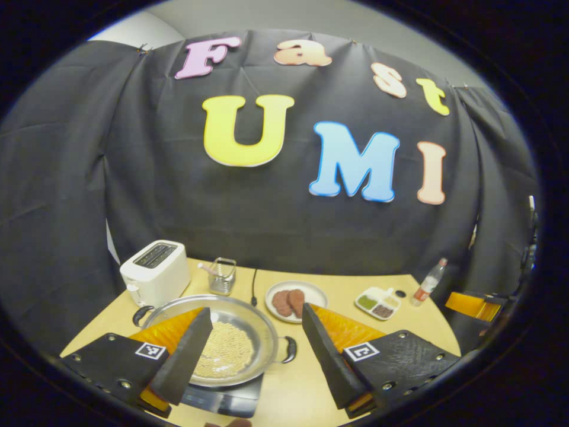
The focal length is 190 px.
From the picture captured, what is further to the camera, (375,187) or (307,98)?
(375,187)

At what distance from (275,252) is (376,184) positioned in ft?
1.621

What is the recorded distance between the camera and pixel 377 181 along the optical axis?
2.128 ft

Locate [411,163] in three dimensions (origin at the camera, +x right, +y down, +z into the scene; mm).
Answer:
(525, -226, 622)

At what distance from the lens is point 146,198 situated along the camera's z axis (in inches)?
25.66

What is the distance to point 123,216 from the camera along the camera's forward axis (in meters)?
0.676

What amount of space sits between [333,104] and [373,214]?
489 mm

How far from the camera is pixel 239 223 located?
0.698 metres

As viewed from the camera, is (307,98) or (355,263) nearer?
(307,98)

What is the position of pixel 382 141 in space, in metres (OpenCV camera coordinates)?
(0.375, -0.302, 0.595)

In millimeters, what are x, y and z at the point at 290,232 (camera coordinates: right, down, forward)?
(22, 83, 713)

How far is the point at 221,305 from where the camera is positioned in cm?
37.5

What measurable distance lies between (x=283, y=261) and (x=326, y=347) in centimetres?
69.5

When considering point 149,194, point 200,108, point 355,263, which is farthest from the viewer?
point 355,263

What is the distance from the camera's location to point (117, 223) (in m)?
0.688

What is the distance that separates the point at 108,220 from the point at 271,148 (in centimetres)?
93.5

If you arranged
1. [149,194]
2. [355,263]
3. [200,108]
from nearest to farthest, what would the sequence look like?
[200,108], [149,194], [355,263]

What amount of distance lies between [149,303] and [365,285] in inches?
30.23

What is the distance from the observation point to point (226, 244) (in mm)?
729

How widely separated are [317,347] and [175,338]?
90 mm

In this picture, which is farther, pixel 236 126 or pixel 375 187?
pixel 375 187

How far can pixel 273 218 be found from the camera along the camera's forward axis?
69.3 cm

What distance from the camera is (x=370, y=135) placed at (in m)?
0.590
